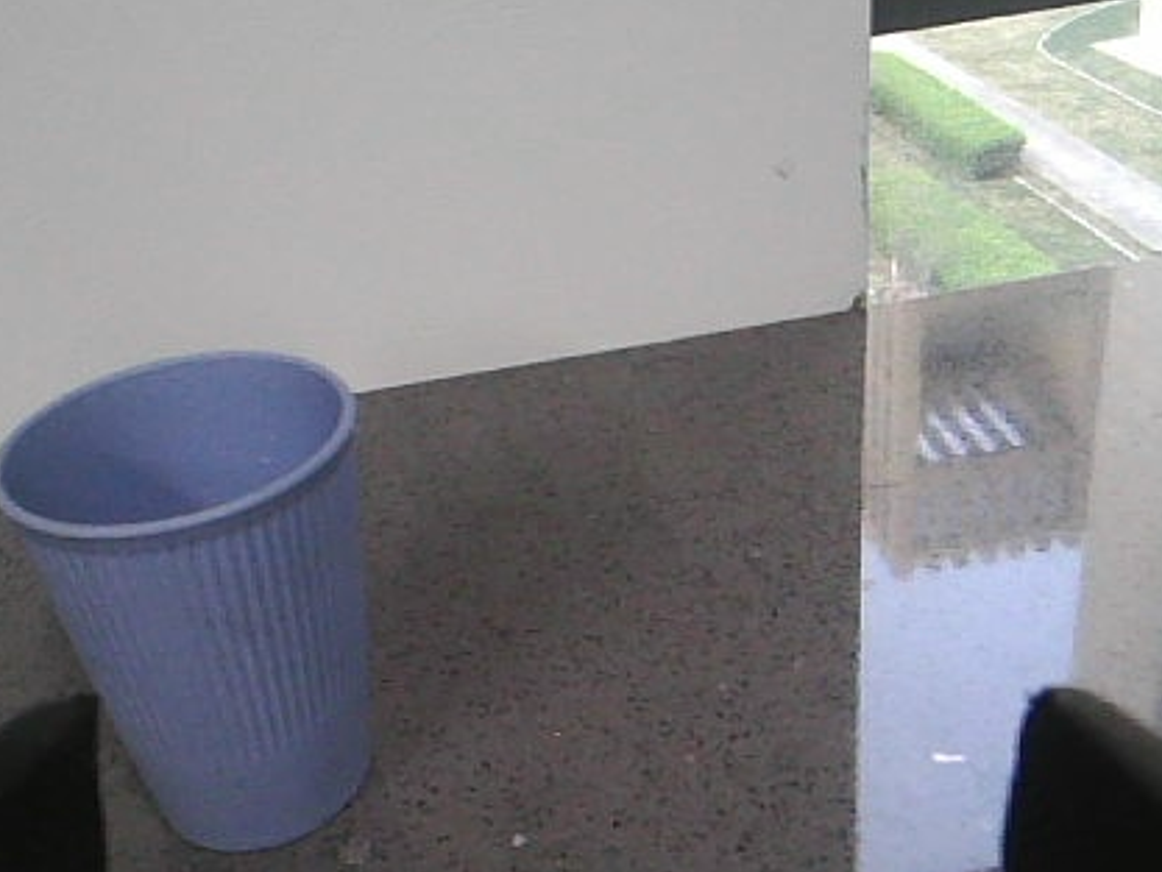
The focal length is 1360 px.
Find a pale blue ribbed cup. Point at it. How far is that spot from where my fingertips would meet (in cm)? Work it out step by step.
Where the fingertips would meet: at (578, 792), depth ≈ 11.7 cm
Pale blue ribbed cup: at (185, 449), depth ≈ 35.1 cm
Ahead = object depth - fingertip depth = 35.1 - 11.7 = 23.4 cm
Right of the fingertips ≈ -10.0 cm
Down from the fingertips ≈ -2.5 cm
Straight-line distance = sqrt(ahead^2 + right^2 + down^2) = sqrt(23.4^2 + (-10.0)^2 + (-2.5)^2) = 25.6 cm
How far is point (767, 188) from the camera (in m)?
0.543
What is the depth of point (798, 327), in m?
0.564
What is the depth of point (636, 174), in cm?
53.1
